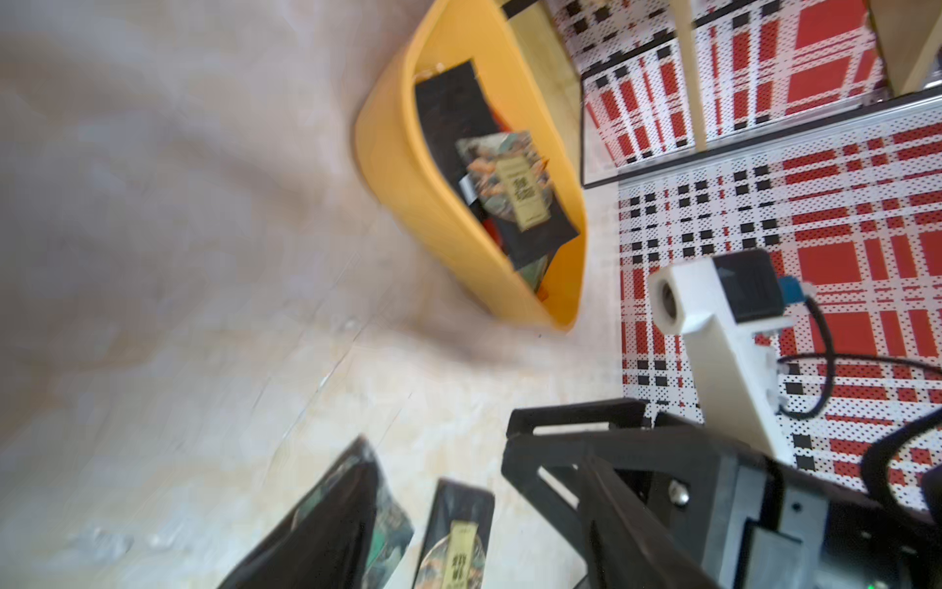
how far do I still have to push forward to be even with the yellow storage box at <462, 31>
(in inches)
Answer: 9.3 inches
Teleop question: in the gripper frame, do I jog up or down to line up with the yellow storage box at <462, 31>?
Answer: up
